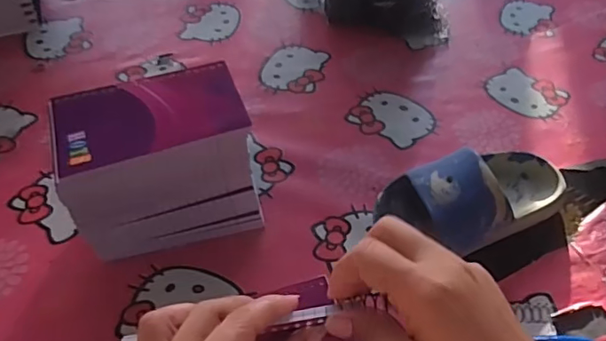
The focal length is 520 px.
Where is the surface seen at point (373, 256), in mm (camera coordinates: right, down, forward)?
(36, 43, 263)

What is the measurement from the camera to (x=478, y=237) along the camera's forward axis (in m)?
0.406

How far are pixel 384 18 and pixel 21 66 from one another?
16.31 inches

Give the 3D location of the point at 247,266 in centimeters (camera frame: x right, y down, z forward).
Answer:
(-4.5, 7.8, 43.0)

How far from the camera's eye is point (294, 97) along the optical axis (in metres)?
0.561

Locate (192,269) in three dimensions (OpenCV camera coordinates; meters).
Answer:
(-0.089, 0.079, 0.430)

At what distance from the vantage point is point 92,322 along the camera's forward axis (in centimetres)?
40.5

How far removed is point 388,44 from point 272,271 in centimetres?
32.3

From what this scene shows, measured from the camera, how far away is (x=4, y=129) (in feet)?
1.752

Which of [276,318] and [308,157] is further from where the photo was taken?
[308,157]

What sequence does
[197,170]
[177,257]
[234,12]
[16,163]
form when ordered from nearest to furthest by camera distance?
1. [197,170]
2. [177,257]
3. [16,163]
4. [234,12]

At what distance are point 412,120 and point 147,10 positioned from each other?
369 mm

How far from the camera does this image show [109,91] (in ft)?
1.290

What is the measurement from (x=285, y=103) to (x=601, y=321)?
13.71 inches

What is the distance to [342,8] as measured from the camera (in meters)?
0.610

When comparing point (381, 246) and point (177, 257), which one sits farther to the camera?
point (177, 257)

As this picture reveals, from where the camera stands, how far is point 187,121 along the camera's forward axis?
0.373 metres

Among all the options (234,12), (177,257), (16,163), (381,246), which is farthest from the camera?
(234,12)

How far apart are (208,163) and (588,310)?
31.1 cm

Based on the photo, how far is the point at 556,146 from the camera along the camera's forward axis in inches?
20.13

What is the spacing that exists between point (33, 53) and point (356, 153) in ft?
1.282

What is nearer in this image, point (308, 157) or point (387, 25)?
point (308, 157)

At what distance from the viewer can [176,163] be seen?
37.4 cm
